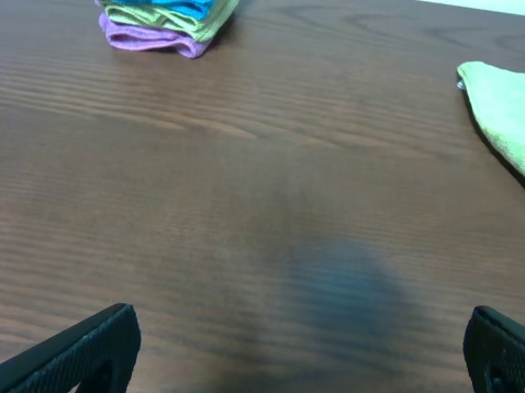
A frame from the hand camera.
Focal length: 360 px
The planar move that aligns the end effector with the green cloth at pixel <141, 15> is 15.3cm left and 8.0cm up.
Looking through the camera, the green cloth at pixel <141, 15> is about 34.1cm away.
